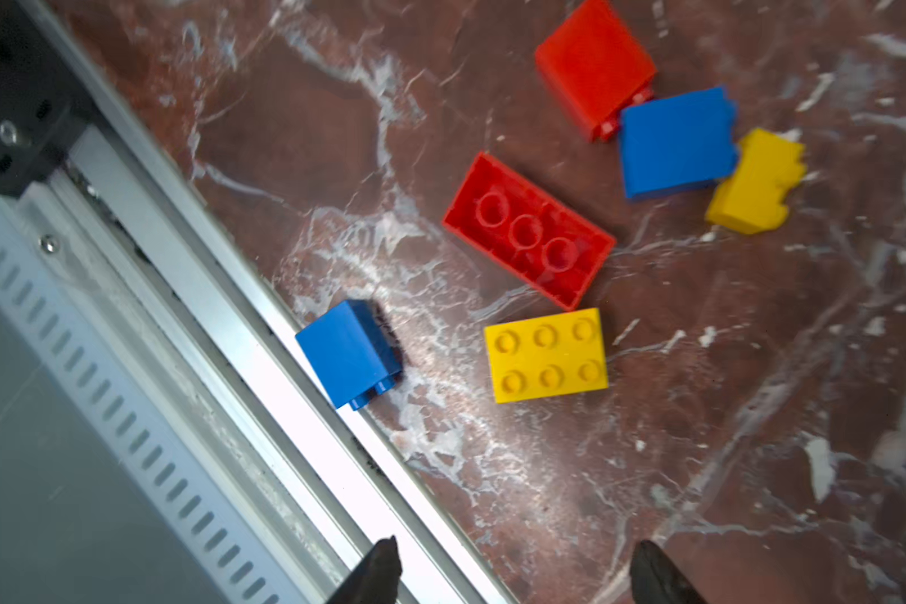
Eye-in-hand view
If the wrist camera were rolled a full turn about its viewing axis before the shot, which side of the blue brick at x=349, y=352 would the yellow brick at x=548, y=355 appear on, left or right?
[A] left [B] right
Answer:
[B]
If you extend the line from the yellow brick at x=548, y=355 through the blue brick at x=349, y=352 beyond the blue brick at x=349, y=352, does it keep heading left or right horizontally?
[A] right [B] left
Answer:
[B]
